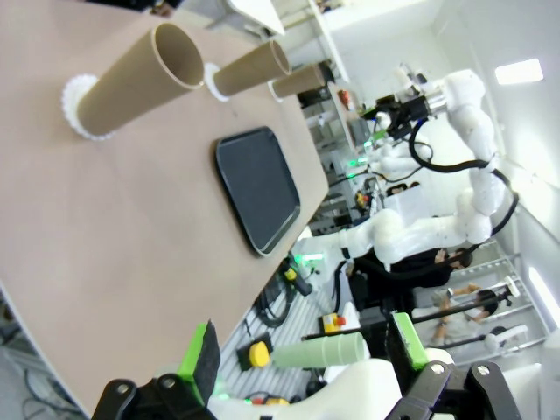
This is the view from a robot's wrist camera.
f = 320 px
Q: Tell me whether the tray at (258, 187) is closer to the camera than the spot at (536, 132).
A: yes
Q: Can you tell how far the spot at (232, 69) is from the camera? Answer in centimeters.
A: 64.9 cm or so.
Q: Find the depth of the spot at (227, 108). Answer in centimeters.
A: Depth: 70.0 cm.
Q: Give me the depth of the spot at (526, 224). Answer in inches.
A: Roughly 128.0 in from the viewpoint.
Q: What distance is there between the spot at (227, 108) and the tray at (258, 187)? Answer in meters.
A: Roughly 0.198 m in a straight line.
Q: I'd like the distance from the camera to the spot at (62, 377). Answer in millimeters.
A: Its depth is about 236 mm.
